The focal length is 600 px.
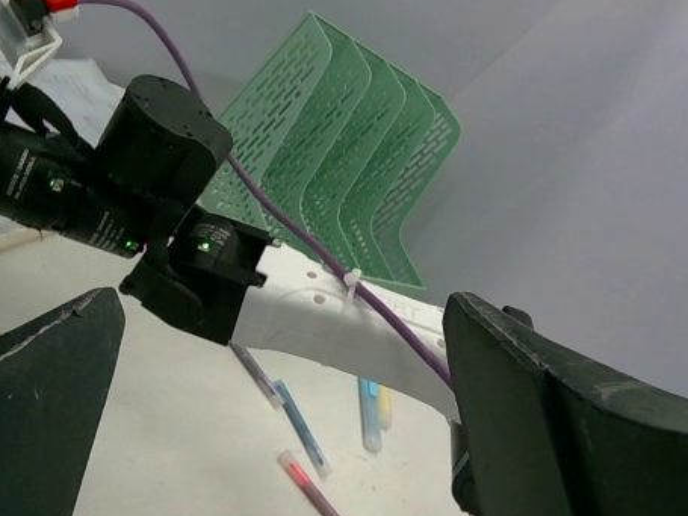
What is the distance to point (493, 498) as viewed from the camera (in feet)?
0.381

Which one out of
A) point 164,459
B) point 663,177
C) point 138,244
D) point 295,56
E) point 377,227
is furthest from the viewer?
point 377,227

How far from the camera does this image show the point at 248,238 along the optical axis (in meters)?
0.404

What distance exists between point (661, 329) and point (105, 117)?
796 millimetres

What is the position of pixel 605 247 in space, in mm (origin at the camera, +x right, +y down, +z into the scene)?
(382, -16, 895)

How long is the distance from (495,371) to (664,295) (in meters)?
0.830

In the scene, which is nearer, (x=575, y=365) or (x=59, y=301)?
(x=575, y=365)

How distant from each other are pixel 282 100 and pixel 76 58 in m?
0.296

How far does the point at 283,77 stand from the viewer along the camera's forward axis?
76.3 cm

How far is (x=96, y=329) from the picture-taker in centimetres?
13.1

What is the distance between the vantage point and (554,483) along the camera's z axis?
0.089 metres

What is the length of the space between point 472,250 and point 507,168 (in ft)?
0.490

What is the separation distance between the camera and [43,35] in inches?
13.69

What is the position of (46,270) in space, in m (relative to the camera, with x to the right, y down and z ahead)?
(-0.288, 0.012, 0.555)

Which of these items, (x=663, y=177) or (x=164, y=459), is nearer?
(x=164, y=459)

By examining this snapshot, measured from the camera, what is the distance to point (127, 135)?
32.2cm

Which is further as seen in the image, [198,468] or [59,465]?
[198,468]

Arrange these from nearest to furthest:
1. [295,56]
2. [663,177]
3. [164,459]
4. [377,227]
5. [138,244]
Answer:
[138,244]
[164,459]
[295,56]
[663,177]
[377,227]

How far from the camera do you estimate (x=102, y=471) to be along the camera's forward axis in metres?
0.484

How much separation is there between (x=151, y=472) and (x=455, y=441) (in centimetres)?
26.9

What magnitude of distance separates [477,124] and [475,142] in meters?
0.034

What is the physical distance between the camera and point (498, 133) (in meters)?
1.041

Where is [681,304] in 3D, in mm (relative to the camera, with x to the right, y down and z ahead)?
(448, 62, 822)
